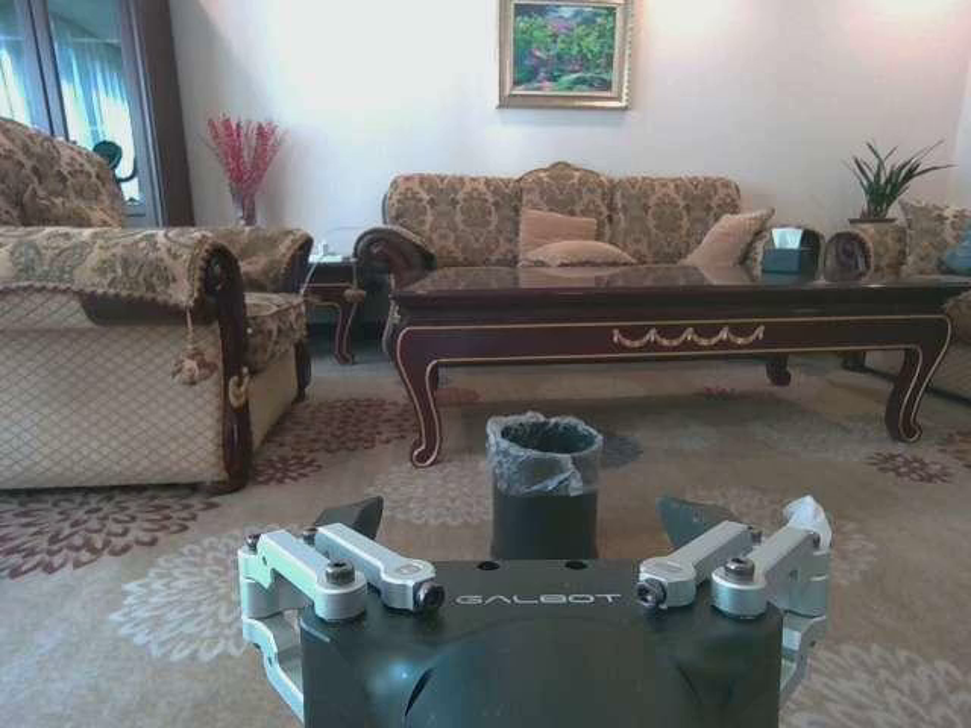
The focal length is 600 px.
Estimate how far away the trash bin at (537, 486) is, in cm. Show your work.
Real size ≈ 19.9 cm
Opposite edges: (493, 486), (595, 486)
Apparent size = 595 - 493 = 102 px
Distance = focal length * real size / apparent size = 600 * 19.9 / 102 = 117.1 cm
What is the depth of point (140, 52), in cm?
295.2
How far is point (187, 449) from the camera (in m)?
1.480
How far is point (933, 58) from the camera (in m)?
3.745
